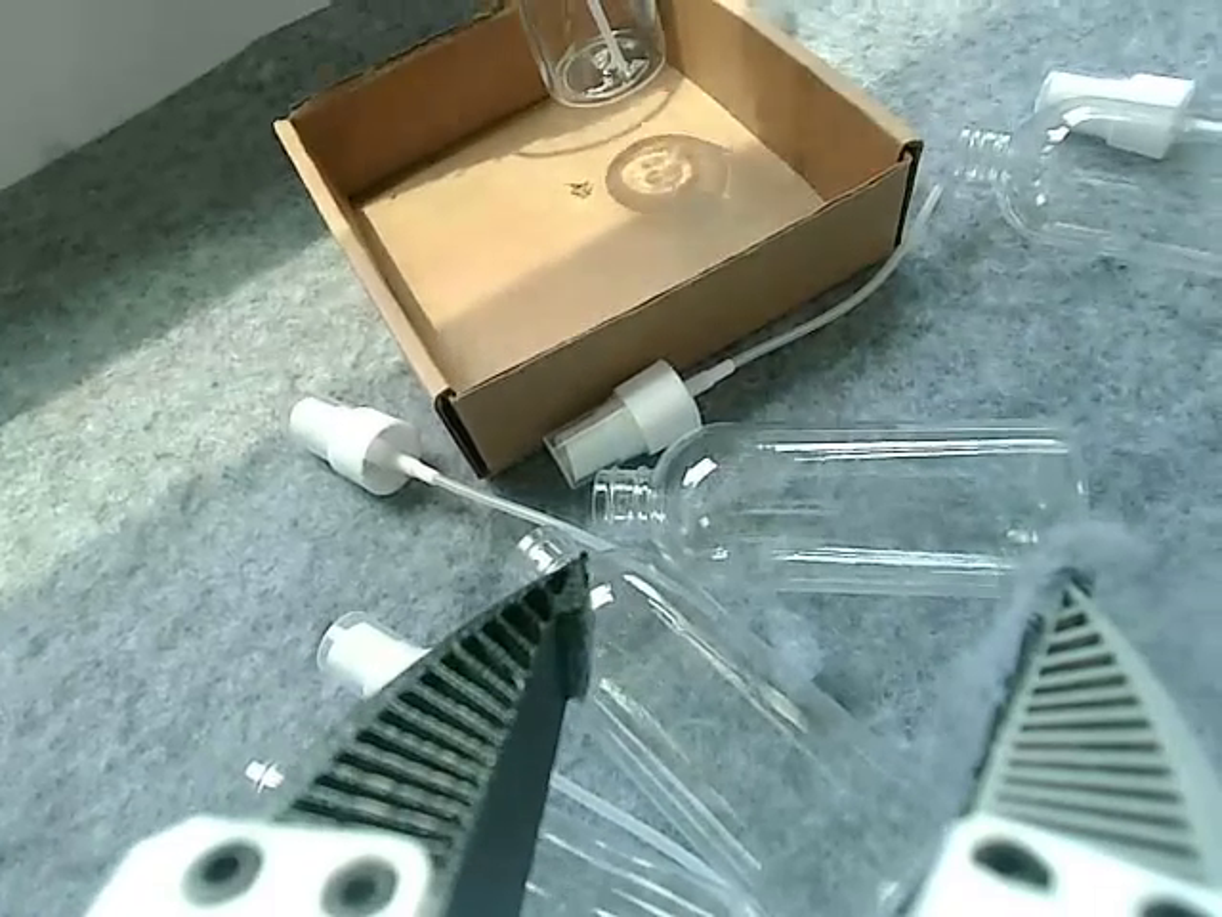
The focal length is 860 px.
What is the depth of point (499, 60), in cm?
33.3
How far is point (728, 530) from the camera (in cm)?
23.5
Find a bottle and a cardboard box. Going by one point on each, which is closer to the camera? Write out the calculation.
Bottle: pixel (913, 511), depth ≈ 22.8 cm
Cardboard box: pixel (541, 247), depth ≈ 30.2 cm
Depths: 22.8 < 30.2
Closer to the camera: bottle
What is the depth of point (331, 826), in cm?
8.3
